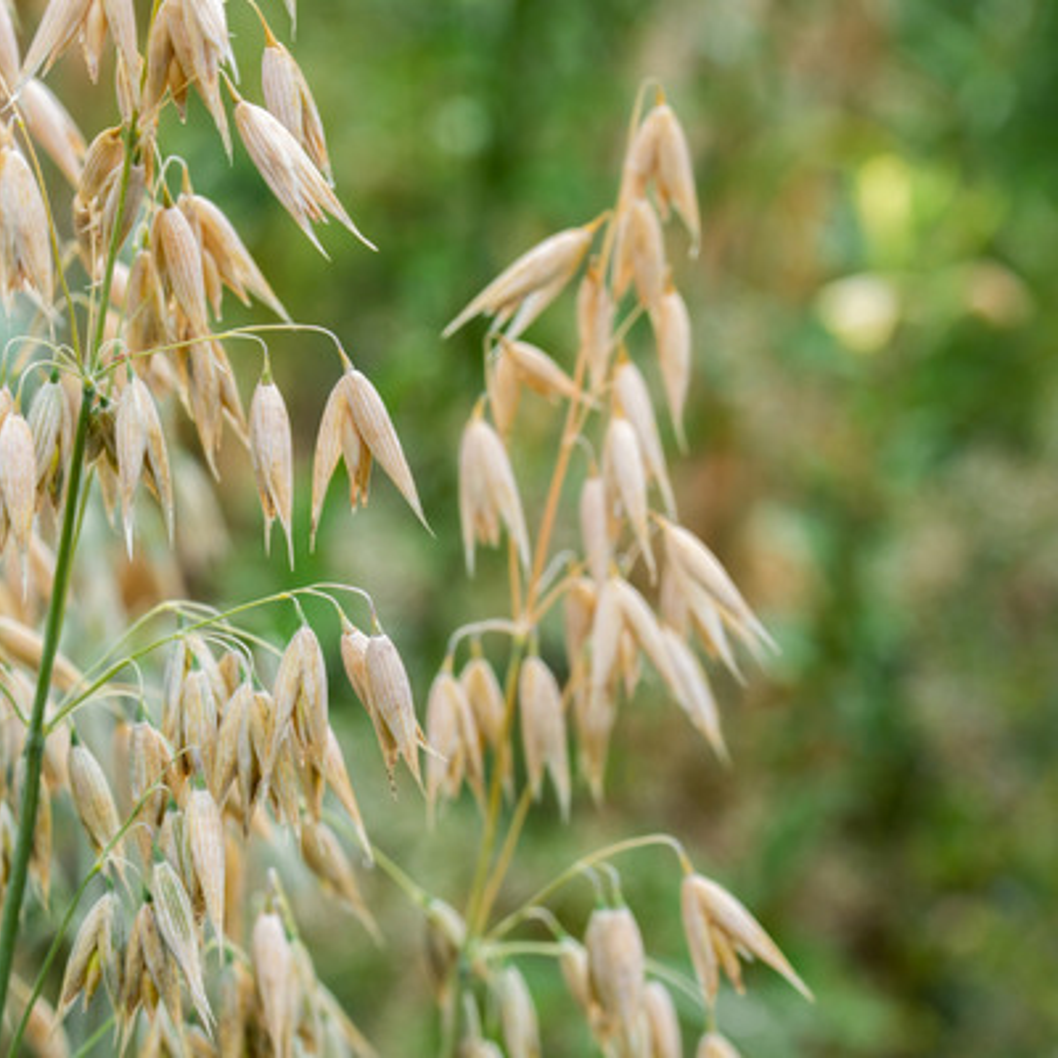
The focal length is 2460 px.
Input: i need the depth for the oat spikelet at (358, 445)
Use centimeters.
Output: That's 33.3 cm.
Input: How much is the width of the oat spikelet at (358, 445), in centimeters?
Output: About 1.1 cm across.
Input: Give me the longest visible dimension of the beige seed pod at (271, 458). Use centimeters.
Output: close to 2.5 cm
